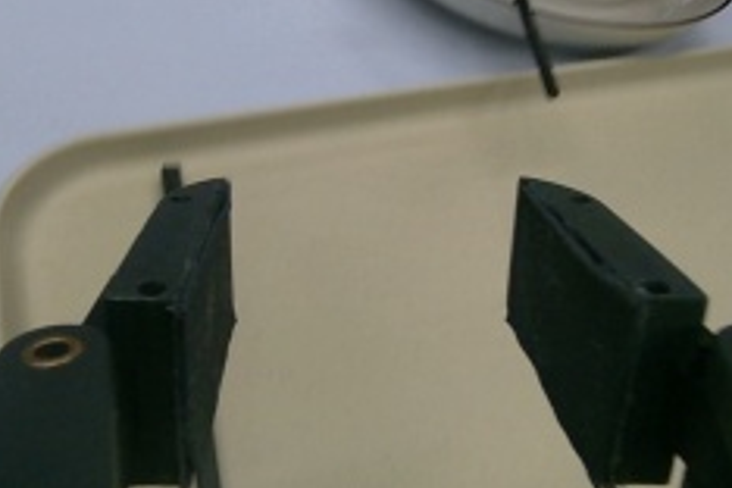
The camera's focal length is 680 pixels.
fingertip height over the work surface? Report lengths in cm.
7.9cm.
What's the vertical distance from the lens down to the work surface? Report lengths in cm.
16.6cm.
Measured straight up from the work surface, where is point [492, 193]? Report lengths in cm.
0.0cm.
